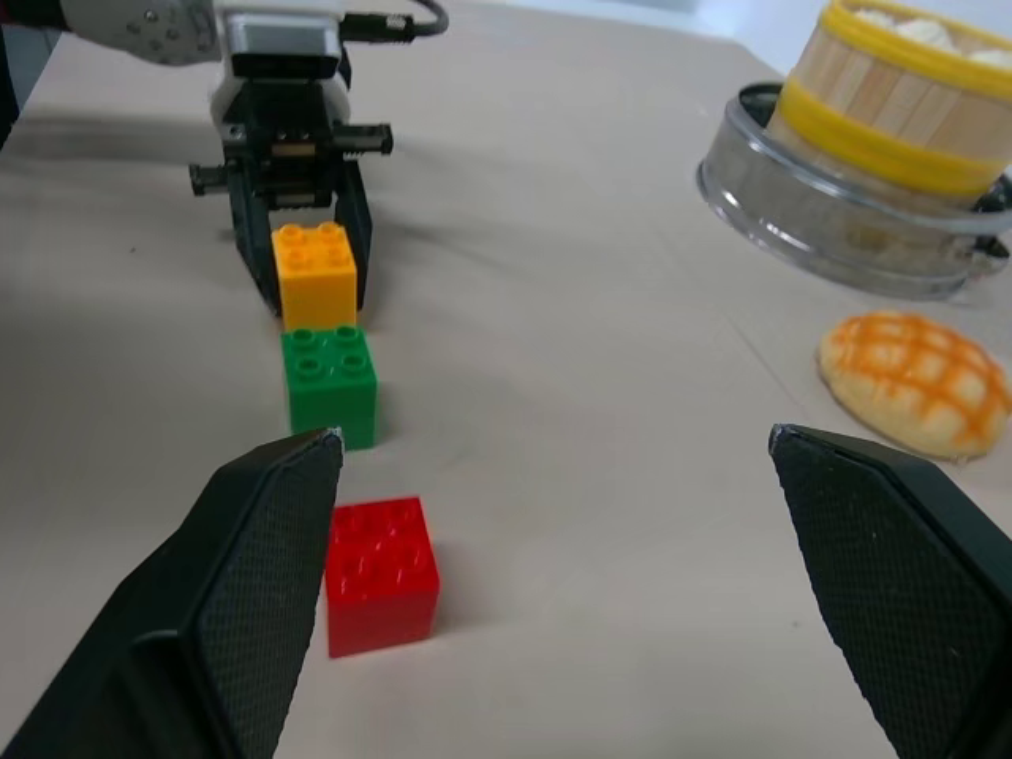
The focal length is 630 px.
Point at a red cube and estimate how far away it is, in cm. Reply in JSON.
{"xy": [381, 570], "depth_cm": 16.6}
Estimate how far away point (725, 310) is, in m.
0.369
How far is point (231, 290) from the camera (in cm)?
28.2
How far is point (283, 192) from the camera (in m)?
0.289
